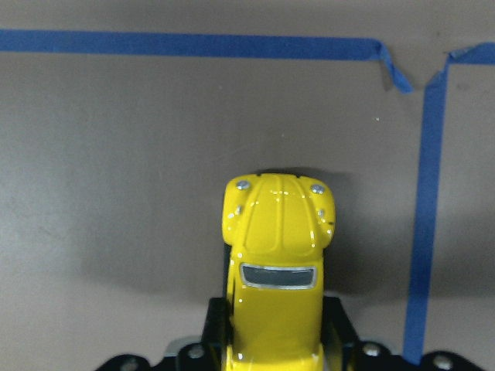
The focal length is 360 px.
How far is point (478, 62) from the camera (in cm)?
16.6
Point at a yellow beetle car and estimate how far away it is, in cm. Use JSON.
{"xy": [279, 216], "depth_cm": 14.3}
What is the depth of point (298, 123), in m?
0.170
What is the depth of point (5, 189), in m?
0.176
